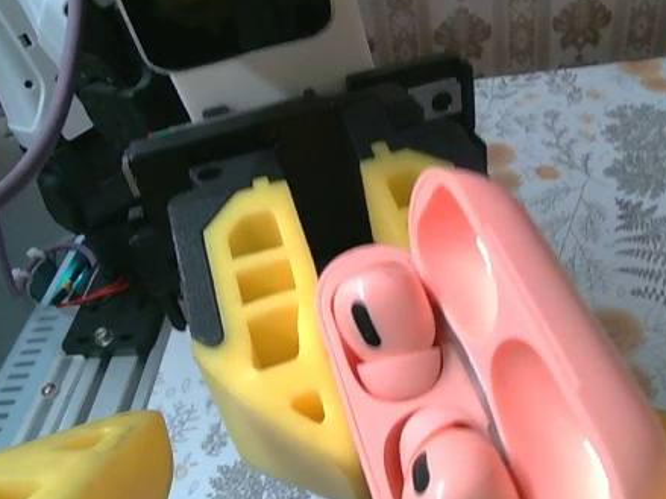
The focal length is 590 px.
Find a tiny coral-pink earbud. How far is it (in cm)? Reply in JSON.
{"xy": [383, 310], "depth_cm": 8.9}
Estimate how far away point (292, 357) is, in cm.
11.2
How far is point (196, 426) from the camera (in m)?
0.390
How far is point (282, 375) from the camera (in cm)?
10.3
